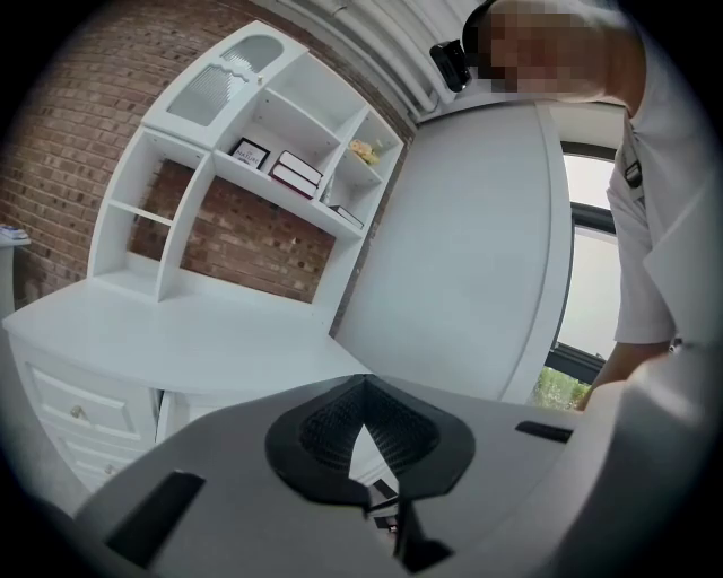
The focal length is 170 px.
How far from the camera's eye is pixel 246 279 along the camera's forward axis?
78.6 centimetres

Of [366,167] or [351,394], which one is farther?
[366,167]

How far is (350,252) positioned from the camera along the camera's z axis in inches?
34.11

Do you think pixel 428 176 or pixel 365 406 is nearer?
pixel 365 406

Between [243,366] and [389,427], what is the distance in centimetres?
45.5

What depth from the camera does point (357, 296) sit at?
48.96 inches

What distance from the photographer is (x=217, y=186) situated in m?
0.578

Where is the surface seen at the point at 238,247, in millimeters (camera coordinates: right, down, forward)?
(-608, -208, 724)

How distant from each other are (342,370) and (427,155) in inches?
63.29

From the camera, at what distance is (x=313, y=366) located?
0.515m

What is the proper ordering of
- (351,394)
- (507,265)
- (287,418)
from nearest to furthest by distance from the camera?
(287,418), (351,394), (507,265)

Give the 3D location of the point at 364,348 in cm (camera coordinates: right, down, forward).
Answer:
(1.3, 38.6, 109.5)

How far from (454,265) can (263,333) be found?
939 millimetres

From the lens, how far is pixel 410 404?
69mm

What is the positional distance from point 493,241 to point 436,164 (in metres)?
0.777

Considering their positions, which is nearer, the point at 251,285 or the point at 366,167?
the point at 366,167

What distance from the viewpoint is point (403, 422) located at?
0.068 meters

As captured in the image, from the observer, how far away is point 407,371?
2.846ft

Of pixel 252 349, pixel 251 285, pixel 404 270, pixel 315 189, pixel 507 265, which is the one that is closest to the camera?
pixel 252 349

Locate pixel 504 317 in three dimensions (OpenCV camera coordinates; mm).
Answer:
(630, 124, 626)

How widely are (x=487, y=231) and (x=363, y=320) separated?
0.917 m

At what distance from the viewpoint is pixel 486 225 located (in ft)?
2.495

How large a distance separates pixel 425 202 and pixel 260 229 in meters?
1.028
